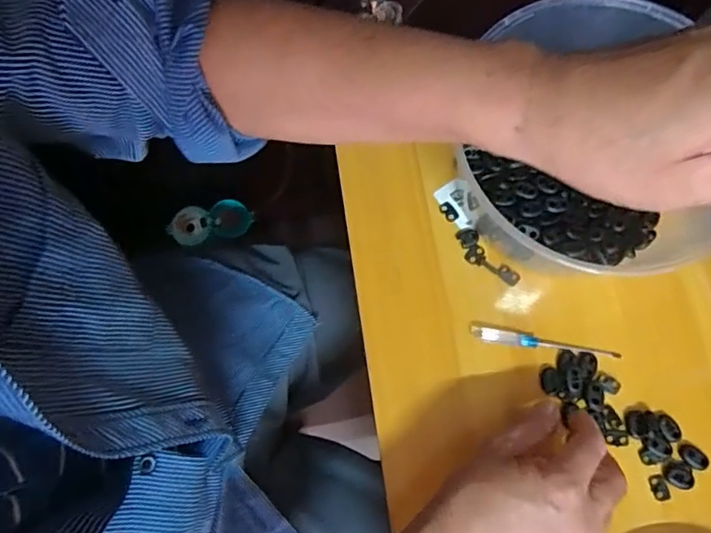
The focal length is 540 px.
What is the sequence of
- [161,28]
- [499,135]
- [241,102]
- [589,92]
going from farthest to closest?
[241,102]
[161,28]
[499,135]
[589,92]

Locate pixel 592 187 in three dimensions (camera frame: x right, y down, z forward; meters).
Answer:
(0.106, -0.035, 0.253)

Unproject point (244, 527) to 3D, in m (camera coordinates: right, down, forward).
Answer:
(-0.102, 0.239, 0.492)

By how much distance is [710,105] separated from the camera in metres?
0.22

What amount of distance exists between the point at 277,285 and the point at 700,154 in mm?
435

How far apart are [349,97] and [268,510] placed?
0.38 meters

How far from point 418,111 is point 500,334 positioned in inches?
9.90

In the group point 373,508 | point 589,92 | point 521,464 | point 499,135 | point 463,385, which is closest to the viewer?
point 589,92

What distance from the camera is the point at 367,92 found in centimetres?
28.4

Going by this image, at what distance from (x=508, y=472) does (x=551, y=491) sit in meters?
0.03

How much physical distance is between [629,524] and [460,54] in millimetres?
381

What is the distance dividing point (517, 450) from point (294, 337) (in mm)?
270

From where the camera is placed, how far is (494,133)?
10.30 inches

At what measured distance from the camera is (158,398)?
33.0 cm

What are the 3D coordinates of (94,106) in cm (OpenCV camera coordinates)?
(-14.5, -8.9, 29.4)

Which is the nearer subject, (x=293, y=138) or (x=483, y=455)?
(x=293, y=138)

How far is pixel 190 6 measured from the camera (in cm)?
29.2

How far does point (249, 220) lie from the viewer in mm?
801

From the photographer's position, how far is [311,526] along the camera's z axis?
1.692 feet

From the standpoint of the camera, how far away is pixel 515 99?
0.25 metres

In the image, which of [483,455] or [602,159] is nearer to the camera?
[602,159]

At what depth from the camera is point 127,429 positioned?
0.30m

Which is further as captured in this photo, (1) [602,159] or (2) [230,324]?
(2) [230,324]
